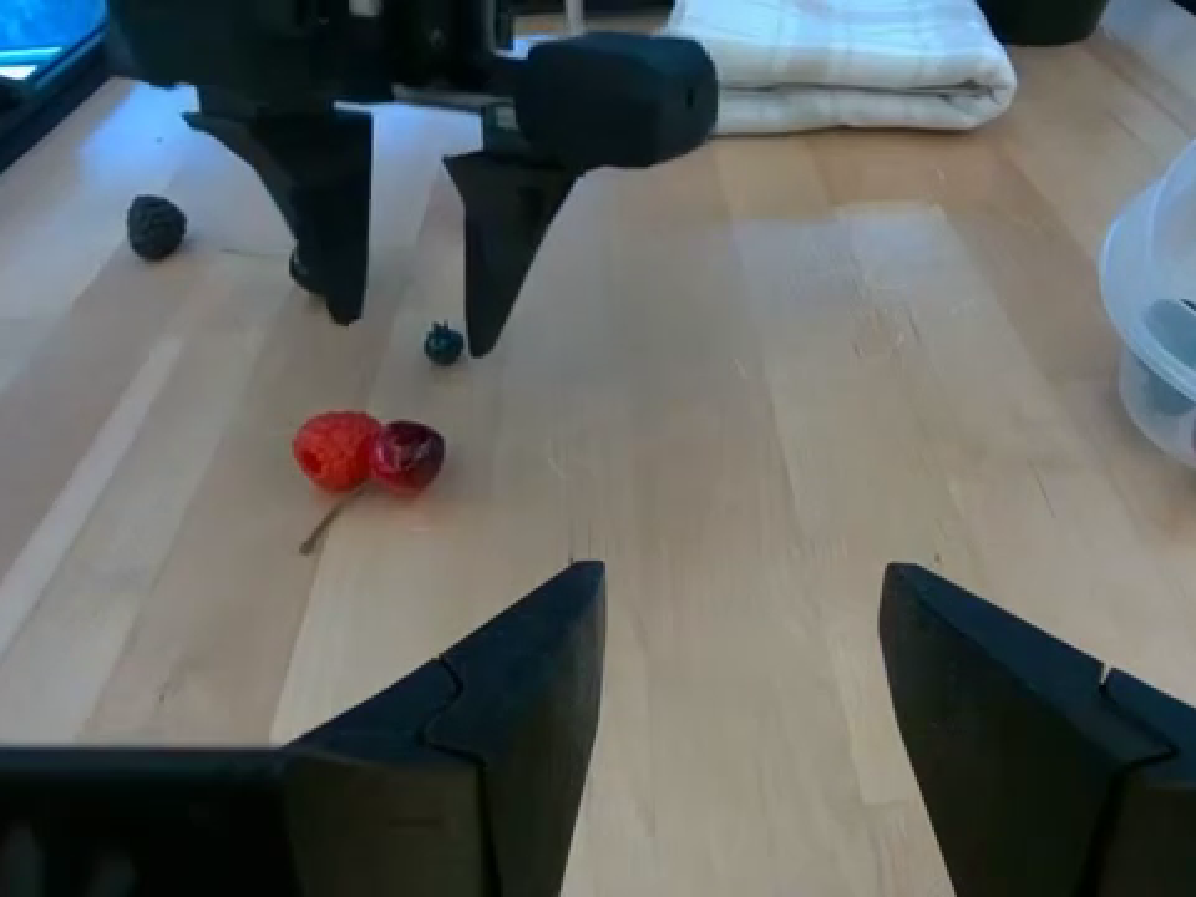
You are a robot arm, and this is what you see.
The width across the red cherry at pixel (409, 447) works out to 0.022 meters.
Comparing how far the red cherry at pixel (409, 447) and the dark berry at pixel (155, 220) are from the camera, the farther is the dark berry.
